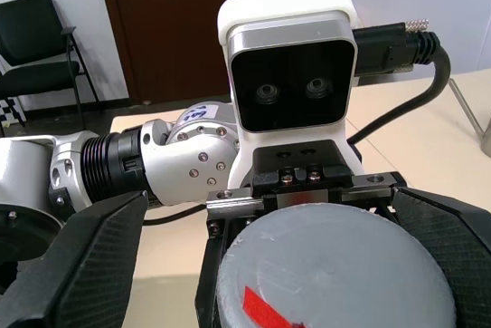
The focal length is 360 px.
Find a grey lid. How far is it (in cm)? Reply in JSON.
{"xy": [340, 270], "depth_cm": 7.5}
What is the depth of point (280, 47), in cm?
11.6
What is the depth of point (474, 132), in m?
0.563
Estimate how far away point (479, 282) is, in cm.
6.6
